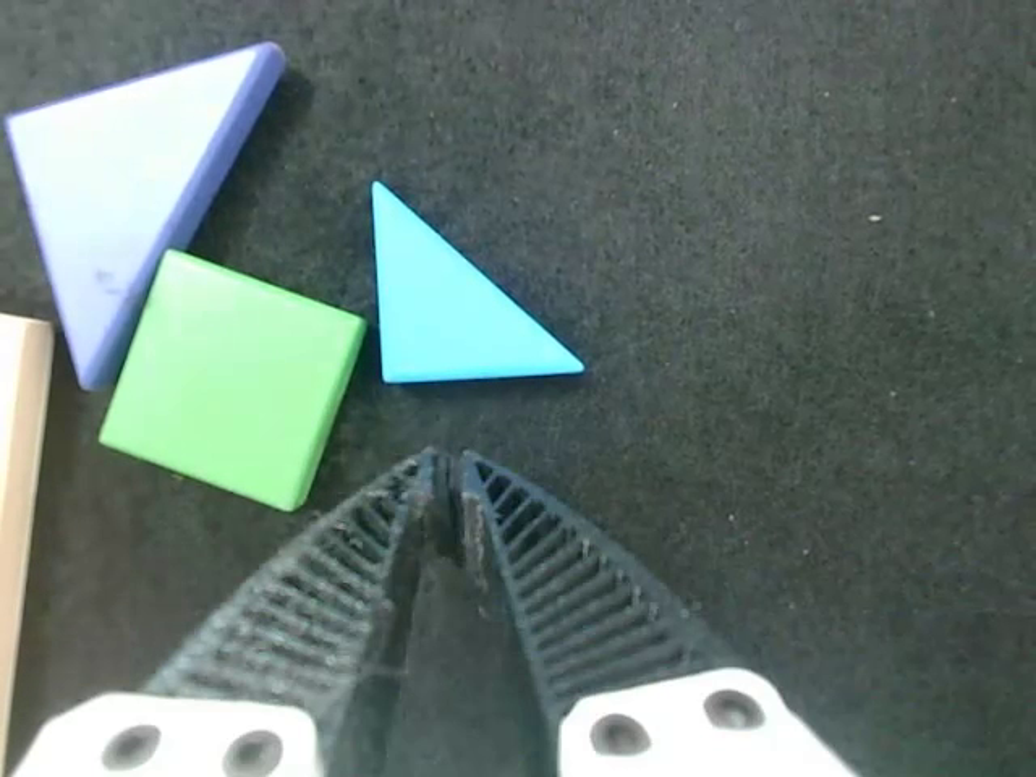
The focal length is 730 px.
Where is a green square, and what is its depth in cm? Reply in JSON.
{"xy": [235, 381], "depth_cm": 13.1}
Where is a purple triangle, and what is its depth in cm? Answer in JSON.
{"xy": [138, 154], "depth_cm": 12.9}
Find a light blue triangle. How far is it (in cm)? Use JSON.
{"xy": [445, 316], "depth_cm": 12.8}
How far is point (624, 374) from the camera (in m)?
0.136
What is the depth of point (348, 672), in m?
0.082
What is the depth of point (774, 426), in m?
0.136
